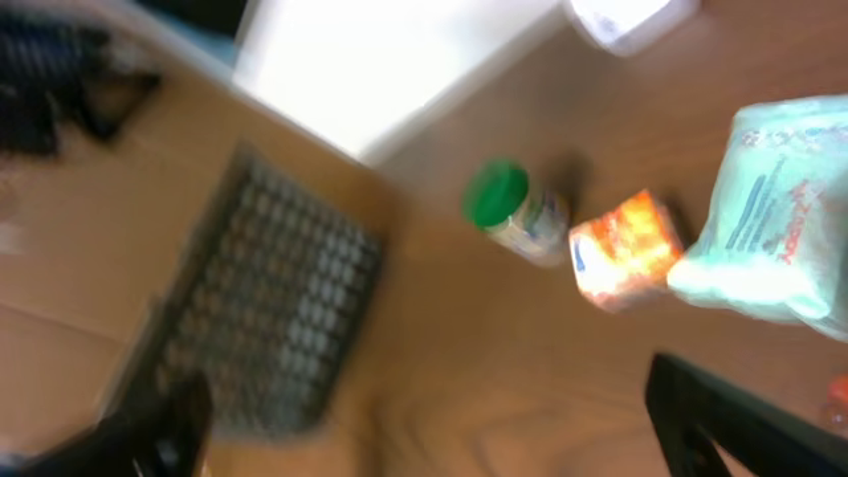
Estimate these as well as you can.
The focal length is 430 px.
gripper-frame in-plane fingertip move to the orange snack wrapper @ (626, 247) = Right: 141 mm, down: 58 mm.
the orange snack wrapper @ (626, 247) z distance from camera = 295 mm.
